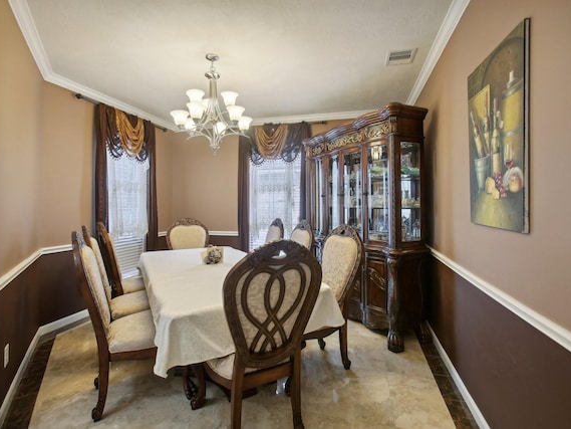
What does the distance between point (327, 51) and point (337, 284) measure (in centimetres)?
194

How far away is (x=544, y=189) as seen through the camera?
1058mm

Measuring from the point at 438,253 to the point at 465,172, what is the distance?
848 millimetres

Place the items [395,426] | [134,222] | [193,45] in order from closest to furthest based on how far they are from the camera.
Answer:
[395,426], [193,45], [134,222]

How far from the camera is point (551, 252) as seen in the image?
1.03 metres

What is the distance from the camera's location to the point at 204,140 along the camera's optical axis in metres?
4.52

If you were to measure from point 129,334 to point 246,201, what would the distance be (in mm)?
2761

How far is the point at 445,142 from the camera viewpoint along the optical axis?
2.24 metres

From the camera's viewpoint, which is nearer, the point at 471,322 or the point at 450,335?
the point at 471,322

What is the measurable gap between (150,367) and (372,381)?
173 cm

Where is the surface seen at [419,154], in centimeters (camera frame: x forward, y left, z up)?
(264, -127, 57)

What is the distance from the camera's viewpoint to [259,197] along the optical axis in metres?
4.37

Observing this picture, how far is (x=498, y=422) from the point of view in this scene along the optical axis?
4.65ft

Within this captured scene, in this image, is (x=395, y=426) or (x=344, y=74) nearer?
(x=395, y=426)

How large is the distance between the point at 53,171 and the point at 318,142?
9.33 feet

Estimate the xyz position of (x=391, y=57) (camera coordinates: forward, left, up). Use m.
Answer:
(2.48, -0.94, 1.39)

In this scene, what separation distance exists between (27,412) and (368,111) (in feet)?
14.0

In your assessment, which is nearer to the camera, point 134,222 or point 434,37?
point 434,37

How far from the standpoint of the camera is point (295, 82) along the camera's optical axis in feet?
9.86

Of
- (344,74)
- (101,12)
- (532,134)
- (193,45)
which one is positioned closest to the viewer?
(532,134)

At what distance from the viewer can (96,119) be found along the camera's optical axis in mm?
3332

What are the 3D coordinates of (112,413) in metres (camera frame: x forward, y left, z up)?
(1.76, 1.05, -1.22)

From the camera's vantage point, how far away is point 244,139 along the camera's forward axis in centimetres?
431
